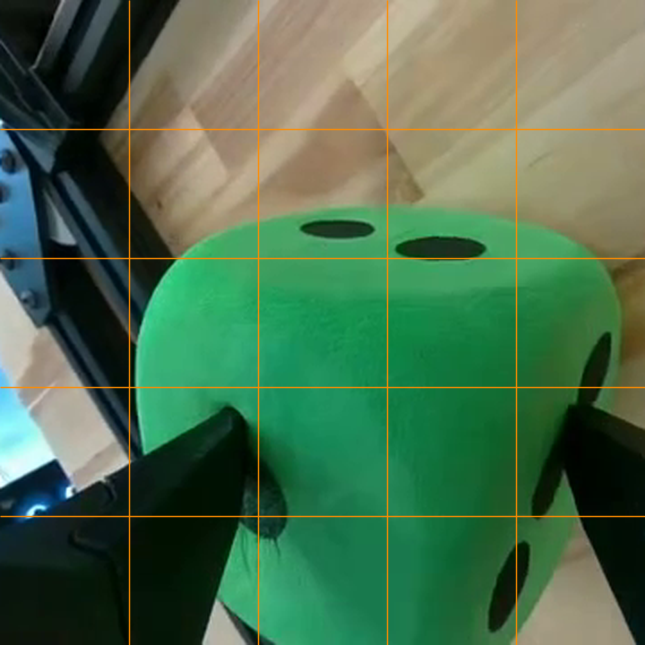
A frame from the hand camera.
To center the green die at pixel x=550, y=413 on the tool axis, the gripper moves 2.2 cm to the right and 0.9 cm up.
